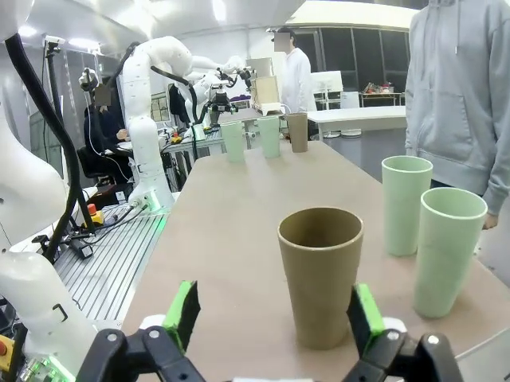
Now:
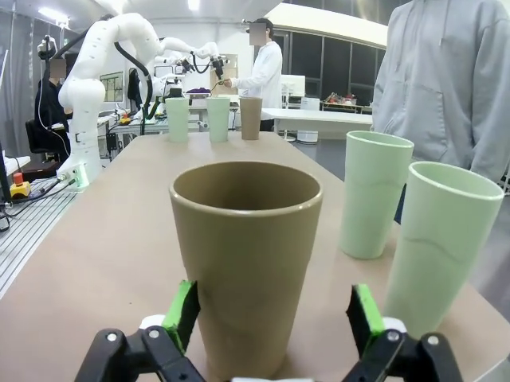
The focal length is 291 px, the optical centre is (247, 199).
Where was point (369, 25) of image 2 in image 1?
[393, 10]
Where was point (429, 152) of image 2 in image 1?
[458, 152]
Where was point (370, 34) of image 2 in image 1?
[395, 20]
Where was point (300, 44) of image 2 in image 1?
[330, 39]
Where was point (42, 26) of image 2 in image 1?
[75, 56]
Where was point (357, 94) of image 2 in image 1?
[393, 81]
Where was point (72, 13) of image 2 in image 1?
[101, 39]
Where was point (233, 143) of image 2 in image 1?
[285, 158]
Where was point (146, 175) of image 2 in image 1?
[218, 198]
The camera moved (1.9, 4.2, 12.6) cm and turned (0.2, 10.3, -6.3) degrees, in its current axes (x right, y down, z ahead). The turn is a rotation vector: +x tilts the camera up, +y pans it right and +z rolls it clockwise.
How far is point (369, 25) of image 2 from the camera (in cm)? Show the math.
In image 1: (393, 10)
Lens distortion: too large to triangulate
Depth by eye ~ 456.0 cm
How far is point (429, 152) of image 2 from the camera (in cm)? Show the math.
In image 1: (458, 152)
Lens distortion: too large to triangulate
Depth by eye ~ 62.9 cm
